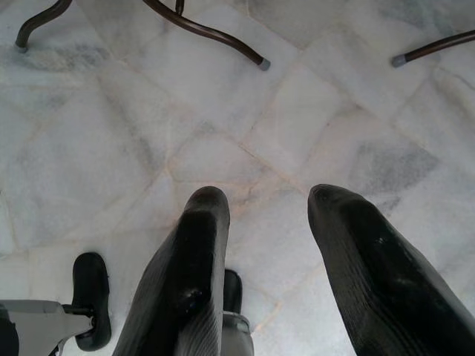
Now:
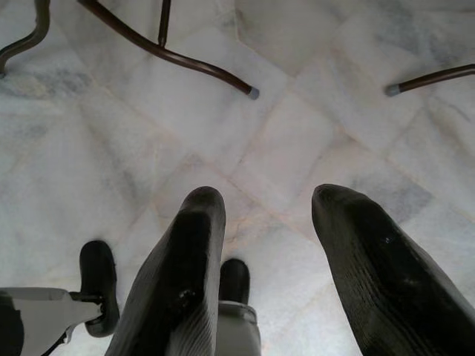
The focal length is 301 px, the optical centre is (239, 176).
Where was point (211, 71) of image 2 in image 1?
[225, 39]
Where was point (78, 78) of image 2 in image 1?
[96, 53]
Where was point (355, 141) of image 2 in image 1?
[363, 109]
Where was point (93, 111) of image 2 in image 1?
[111, 83]
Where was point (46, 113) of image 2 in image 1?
[65, 84]
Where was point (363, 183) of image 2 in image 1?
[371, 148]
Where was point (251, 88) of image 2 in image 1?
[262, 59]
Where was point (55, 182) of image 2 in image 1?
[73, 148]
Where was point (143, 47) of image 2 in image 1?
[162, 14]
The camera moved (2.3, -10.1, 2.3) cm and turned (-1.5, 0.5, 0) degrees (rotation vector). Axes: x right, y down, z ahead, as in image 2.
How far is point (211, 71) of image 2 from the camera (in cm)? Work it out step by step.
Match in image 1: (225, 39)
Lens distortion: small
Corrected for the turn = (225, 39) rotated by (1.5, -0.5, 0) degrees = (222, 29)
Shift in y = 29 - 71 = -42 px
Pixels from centre = 29 - 176 = -147 px
Depth = (focal length * move down - pixels from centre * move ahead) / shift = (301 * (-10.1) - (-147) * 2.3) / (-42) = (-3040.1 - (-338.1)) / (-42) = -2702 / (-42) = 64.3 cm
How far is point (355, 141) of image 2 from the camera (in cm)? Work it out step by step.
Match in image 1: (363, 109)
Lens distortion: small
Corrected for the turn = (363, 109) rotated by (1.5, -0.5, 0) degrees = (361, 101)
Shift in y = 101 - 141 = -40 px
Pixels from centre = 101 - 176 = -75 px
Depth = (focal length * move down - pixels from centre * move ahead) / shift = (301 * (-10.1) - (-75) * 2.3) / (-40) = (-3040.1 - (-172.5)) / (-40) = -2867.6 / (-40) = 71.7 cm
